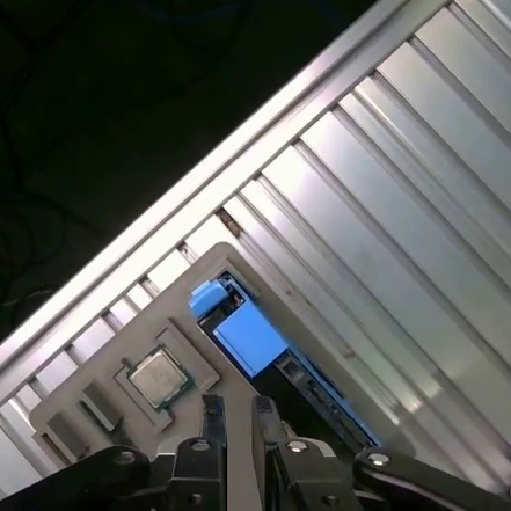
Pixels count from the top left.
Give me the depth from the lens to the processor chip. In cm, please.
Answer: 33.4 centimetres.
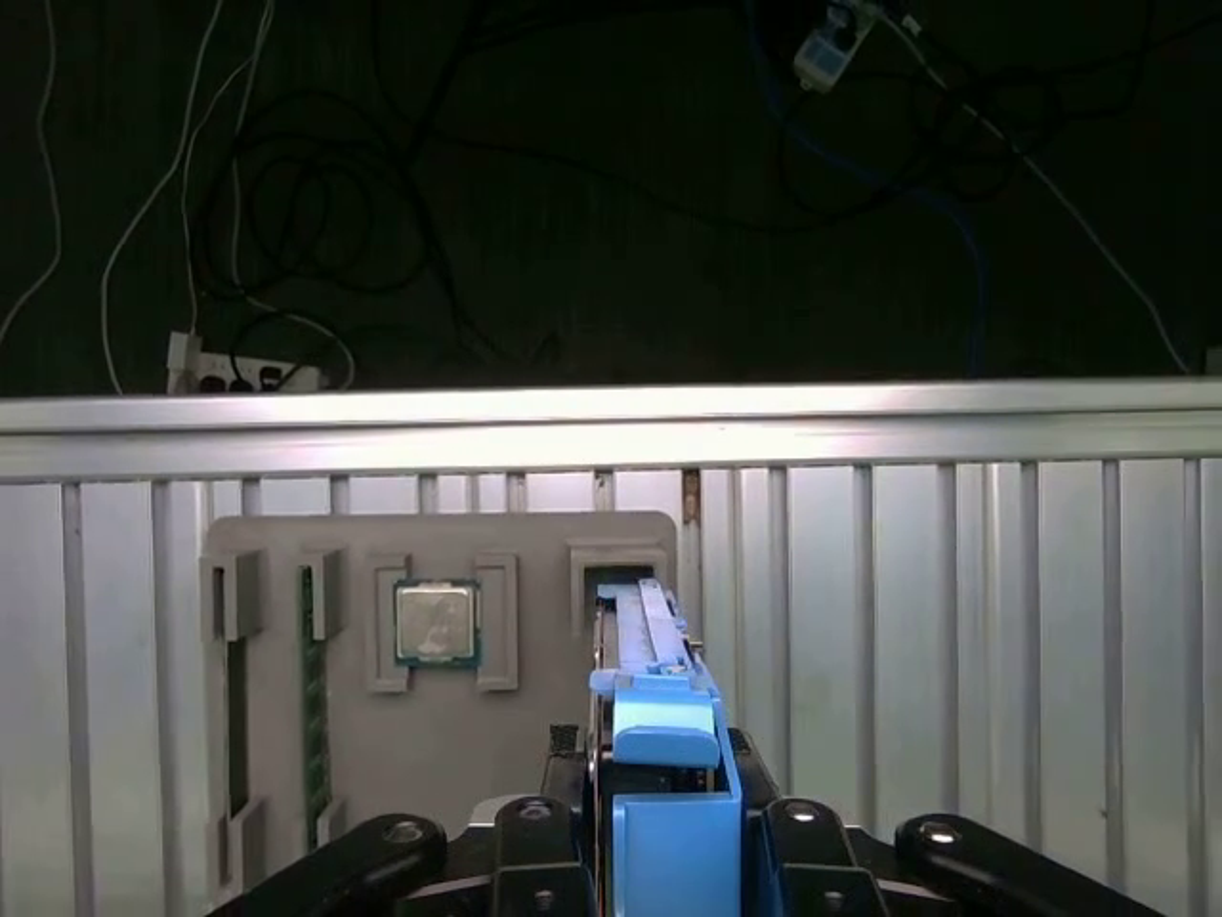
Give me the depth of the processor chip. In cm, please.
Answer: 32.2 centimetres.
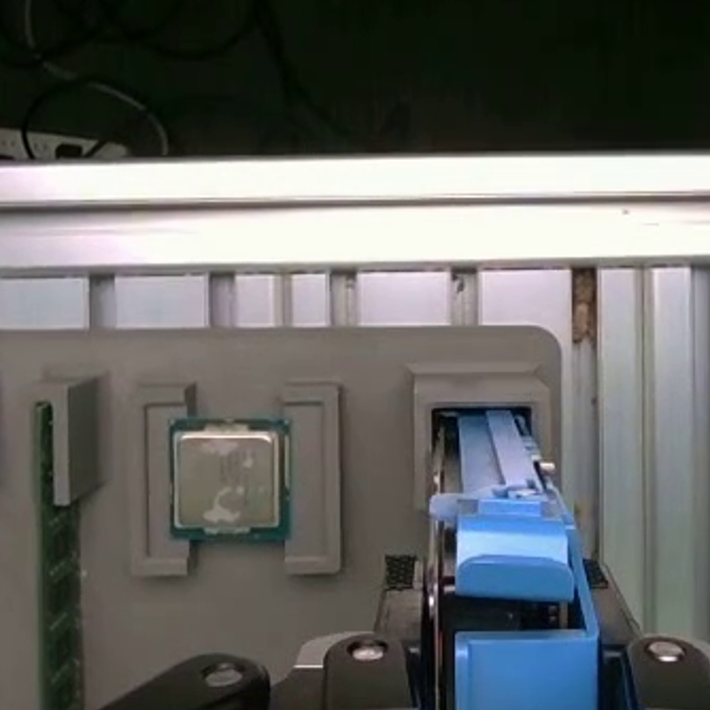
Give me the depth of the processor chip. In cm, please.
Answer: 25.6 centimetres.
